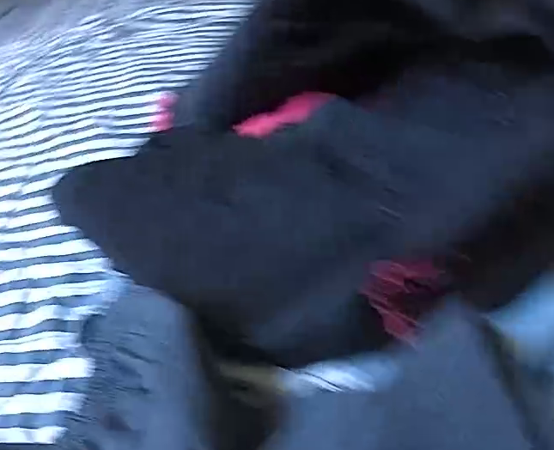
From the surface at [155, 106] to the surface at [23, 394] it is 33.2 cm.
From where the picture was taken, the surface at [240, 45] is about 27.5 cm away.
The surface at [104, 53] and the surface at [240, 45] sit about 45.8 cm from each other.
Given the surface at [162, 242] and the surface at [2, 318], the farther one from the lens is the surface at [2, 318].
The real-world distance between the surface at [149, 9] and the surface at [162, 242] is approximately 69.3 cm.
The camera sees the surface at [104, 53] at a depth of 66.3 cm.
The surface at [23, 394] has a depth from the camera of 27.0 cm.
